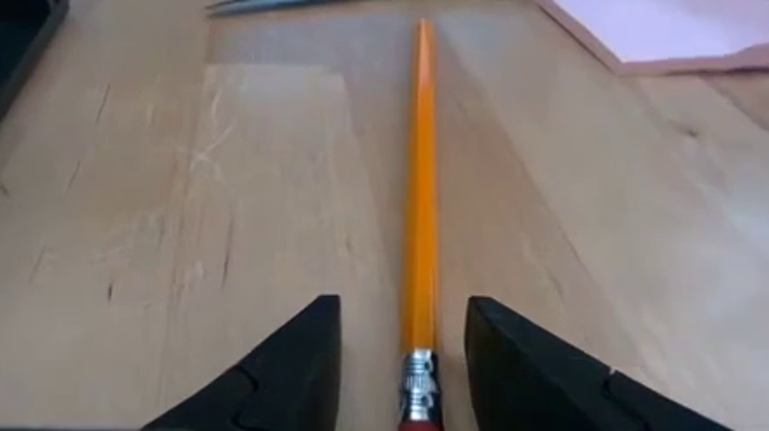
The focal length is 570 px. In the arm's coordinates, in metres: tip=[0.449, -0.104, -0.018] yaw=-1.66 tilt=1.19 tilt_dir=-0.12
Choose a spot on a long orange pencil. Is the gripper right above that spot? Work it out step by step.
Long orange pencil: at (421, 397)
Where the gripper would land: (382, 359)
Gap right in the image ≈ 0.005 m
Gap up in the image ≈ -0.014 m
Image right, in the arm's axes = (cos(yaw), sin(yaw)) = (cos(-1.66), sin(-1.66)) = (-0.089, -0.996)
Image up, in the arm's axes = (-sin(yaw), cos(yaw)) = (0.996, -0.089)
Move = gap right × image right + gap up × image up = 0.005 × (-0.089, -0.996) + (-0.014) × (0.996, -0.089) = (-0.014, -0.004) m
Target = tip + move = (0.449, -0.104) + (-0.014, -0.004) = (0.435, -0.108) m
Length of the move = √((-0.014)² + (-0.004)²) = 0.015 m
Lined up (within 0.02 m)? 0.015 < 0.02, so yes
